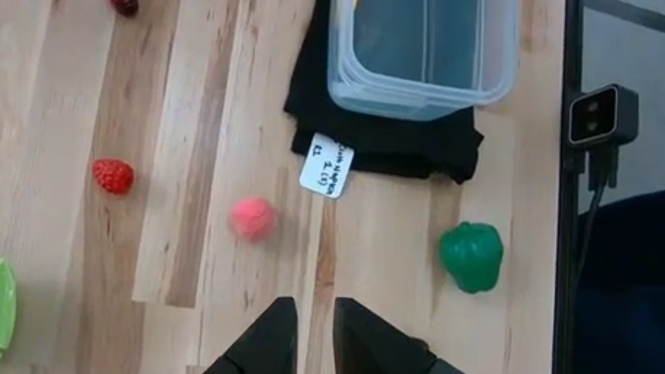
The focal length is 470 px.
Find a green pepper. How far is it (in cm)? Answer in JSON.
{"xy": [471, 255], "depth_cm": 35.7}
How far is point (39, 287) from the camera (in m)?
0.313
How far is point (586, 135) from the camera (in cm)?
41.4
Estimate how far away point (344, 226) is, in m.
0.376
